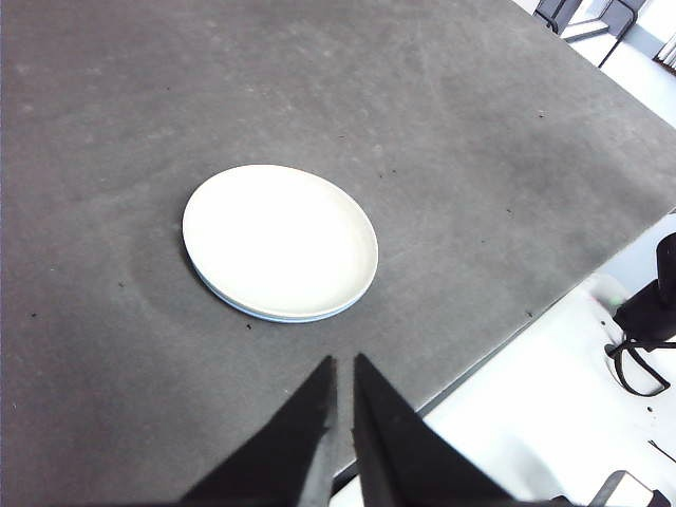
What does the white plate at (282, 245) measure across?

8.0 in

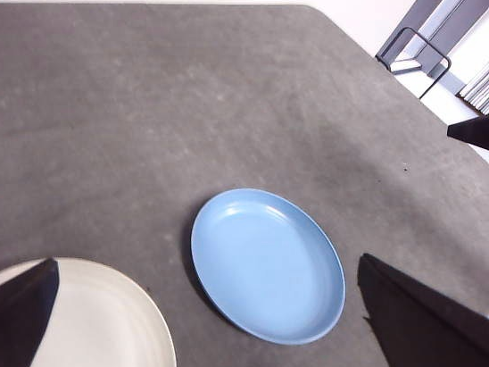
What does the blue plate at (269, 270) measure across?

7.8 in

